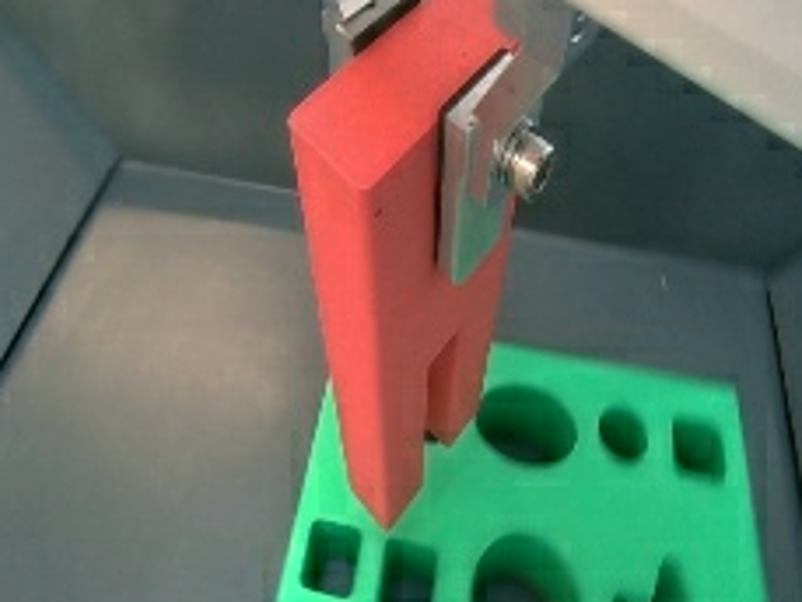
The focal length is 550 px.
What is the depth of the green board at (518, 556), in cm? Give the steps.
True span: about 23.1 cm
Opposite edges: (288, 556), (758, 556)
Span in pixels = 758 - 288 = 470 px
Distance = focal length * true span / span in pixels = 550 * 23.1 / 470 = 27.0 cm
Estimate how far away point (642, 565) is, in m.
0.27
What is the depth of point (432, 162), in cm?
11.8
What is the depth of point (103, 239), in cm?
44.1
